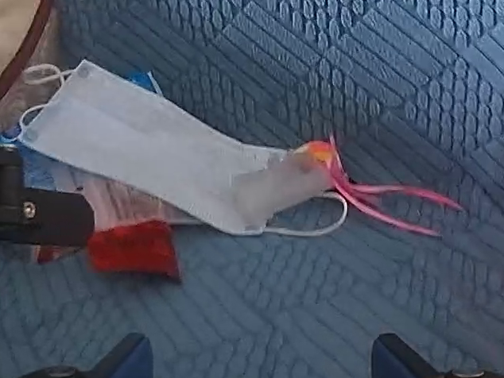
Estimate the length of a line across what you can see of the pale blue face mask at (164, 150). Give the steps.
Physical span: about 19.0 cm
Edge pixels: (47, 103), (298, 205)
Span in pixels = sqrt((298 - 47)^2 + (205 - 103)^2) = 271 px
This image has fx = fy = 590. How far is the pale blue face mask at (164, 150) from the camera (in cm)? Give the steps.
Distance = focal length * physical span / span in pixels = 590 * 19.0 / 271 = 41.4 cm
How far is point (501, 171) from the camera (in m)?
0.367
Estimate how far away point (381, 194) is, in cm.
39.4
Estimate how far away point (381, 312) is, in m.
0.313
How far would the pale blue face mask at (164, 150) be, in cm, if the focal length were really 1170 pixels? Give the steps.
Distance = focal length * physical span / span in pixels = 1170 * 19.0 / 271 = 82.0 cm
